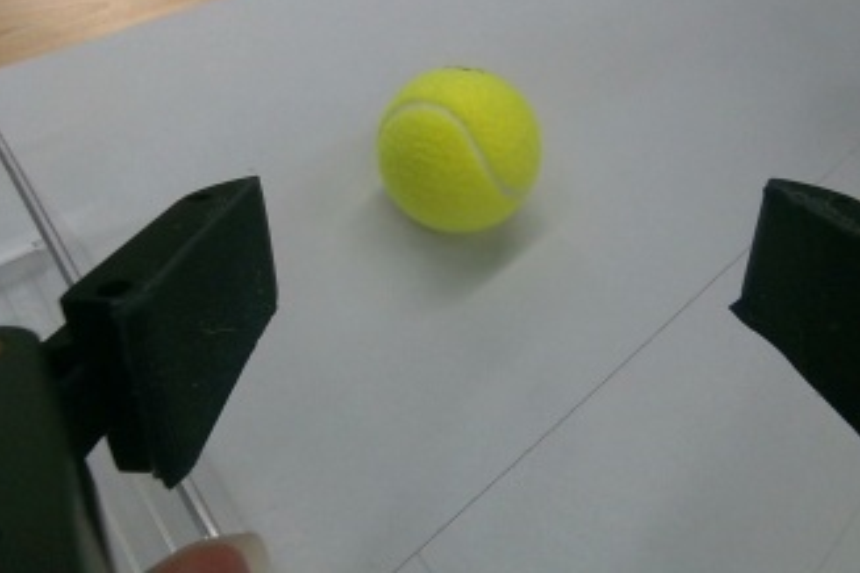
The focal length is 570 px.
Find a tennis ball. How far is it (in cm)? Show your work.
Location: (458, 130)
Edge pixels: (458, 69), (458, 232)
Span in the image = 232 − 69 = 163 px
Real span ≈ 6.2 cm
Depth = focal length × real span / span in the image = 570 × 6.2 / 163 = 21.7 cm
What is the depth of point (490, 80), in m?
0.217
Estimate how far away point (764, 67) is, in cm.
35.0
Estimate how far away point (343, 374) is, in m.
0.207
